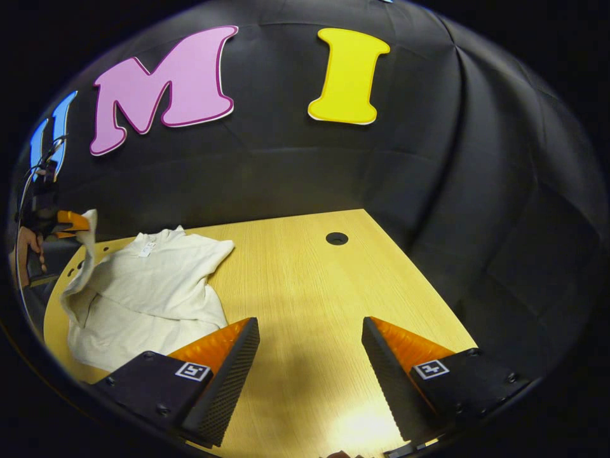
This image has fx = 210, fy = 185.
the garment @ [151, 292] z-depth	0.312 metres
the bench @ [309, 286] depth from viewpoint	0.369 metres
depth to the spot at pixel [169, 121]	0.291 metres
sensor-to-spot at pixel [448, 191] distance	0.508 metres
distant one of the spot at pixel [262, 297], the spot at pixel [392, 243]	The spot at pixel [392, 243]
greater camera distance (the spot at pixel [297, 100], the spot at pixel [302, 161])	The spot at pixel [302, 161]
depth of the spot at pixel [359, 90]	0.351 metres
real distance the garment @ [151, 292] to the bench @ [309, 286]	0.330 metres
